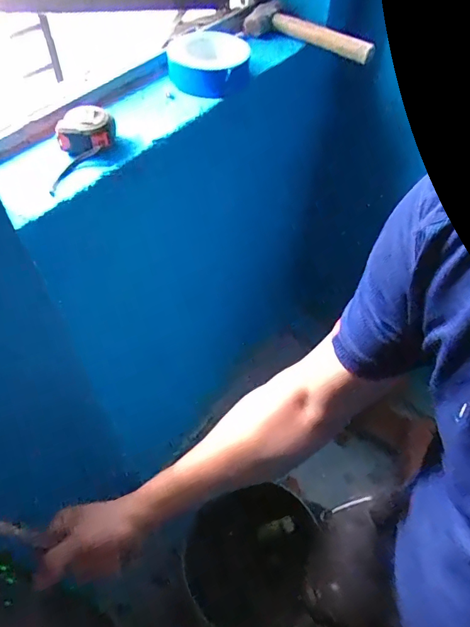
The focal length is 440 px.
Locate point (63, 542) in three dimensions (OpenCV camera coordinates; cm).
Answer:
(-16.8, 22.3, 43.7)

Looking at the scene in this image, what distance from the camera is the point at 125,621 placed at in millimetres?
992

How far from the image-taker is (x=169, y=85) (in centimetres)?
69.8

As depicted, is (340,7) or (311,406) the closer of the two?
(311,406)

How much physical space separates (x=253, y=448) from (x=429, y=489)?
0.17 metres

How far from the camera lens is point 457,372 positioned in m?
0.30

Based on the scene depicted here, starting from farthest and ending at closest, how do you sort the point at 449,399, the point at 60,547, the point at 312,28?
the point at 312,28 → the point at 60,547 → the point at 449,399

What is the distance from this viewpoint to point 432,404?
0.34m

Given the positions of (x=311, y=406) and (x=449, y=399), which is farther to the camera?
(x=311, y=406)

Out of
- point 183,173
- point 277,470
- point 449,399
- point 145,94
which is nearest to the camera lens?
point 449,399

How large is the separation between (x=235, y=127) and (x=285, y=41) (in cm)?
19.5

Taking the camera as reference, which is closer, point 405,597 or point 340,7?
point 405,597

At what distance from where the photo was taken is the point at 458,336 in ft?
0.95

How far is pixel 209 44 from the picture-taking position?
76.5cm

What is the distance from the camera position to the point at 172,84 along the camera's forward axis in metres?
0.70

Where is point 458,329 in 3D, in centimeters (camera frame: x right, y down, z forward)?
(14.6, 1.1, 29.0)

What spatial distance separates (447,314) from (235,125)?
2.034 ft

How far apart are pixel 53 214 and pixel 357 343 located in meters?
0.39

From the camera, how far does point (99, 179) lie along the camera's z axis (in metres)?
0.57

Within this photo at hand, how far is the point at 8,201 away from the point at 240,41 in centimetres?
52.6

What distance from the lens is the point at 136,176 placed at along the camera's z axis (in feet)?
2.10

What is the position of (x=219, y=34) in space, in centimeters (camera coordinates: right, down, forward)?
(-2.7, -49.7, 78.3)

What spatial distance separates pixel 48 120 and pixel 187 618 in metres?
1.07
